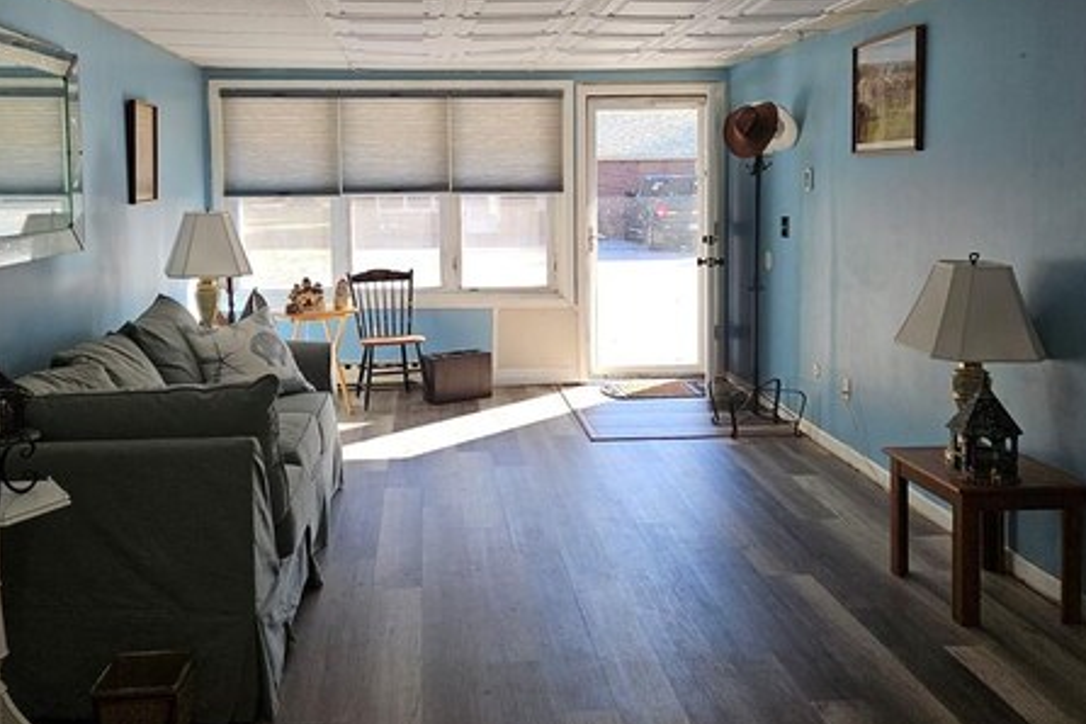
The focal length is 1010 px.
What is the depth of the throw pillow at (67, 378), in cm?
356.6
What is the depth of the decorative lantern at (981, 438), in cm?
352.0
